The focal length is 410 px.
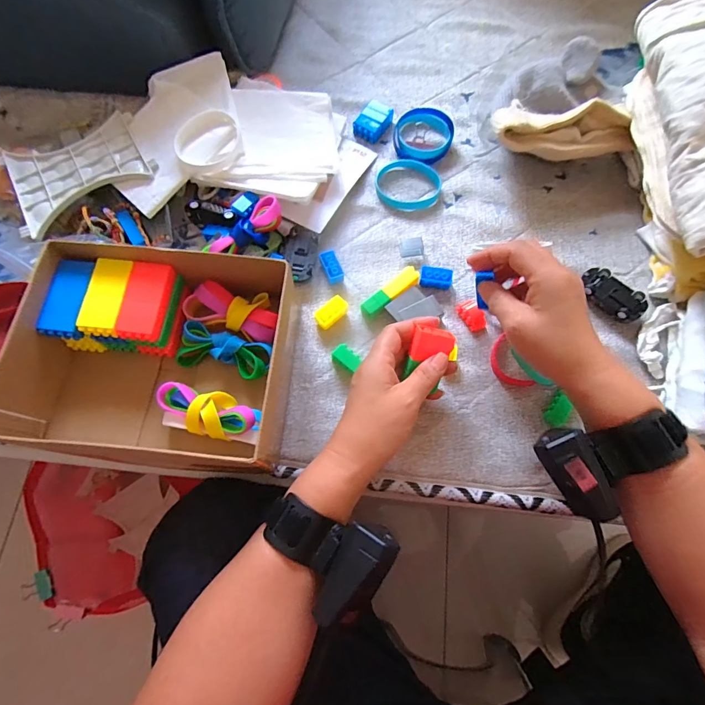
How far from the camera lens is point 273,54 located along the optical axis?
0.54 metres

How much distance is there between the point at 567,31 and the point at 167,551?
78.7 cm

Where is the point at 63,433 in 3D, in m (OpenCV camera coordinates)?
(-0.253, 0.072, 0.365)

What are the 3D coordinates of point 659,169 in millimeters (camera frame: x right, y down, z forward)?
(287, -170, 385)

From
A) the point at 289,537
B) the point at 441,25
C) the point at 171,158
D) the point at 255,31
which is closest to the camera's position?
the point at 289,537

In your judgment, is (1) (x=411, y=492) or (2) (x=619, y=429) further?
(1) (x=411, y=492)

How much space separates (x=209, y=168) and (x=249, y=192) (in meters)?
0.04

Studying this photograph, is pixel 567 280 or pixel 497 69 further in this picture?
pixel 497 69

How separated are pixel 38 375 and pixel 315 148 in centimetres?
34.6

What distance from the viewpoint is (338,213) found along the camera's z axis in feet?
1.49

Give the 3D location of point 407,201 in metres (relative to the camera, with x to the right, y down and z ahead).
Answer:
(0.063, -0.169, 0.470)

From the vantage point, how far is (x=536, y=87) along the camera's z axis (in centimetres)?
46.6

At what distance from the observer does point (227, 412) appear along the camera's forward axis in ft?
1.10

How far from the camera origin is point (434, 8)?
22.81 inches

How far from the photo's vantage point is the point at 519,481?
0.36 meters

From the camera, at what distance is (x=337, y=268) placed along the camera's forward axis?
41.9cm

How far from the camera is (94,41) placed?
0.47m

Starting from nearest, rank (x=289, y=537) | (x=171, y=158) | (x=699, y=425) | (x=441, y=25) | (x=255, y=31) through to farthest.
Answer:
(x=289, y=537) → (x=699, y=425) → (x=171, y=158) → (x=255, y=31) → (x=441, y=25)

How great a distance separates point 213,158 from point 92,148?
138mm

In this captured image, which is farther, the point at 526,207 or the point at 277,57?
the point at 277,57

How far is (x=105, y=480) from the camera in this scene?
633mm

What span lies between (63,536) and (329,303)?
1.536 feet

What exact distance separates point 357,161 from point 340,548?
40.8cm
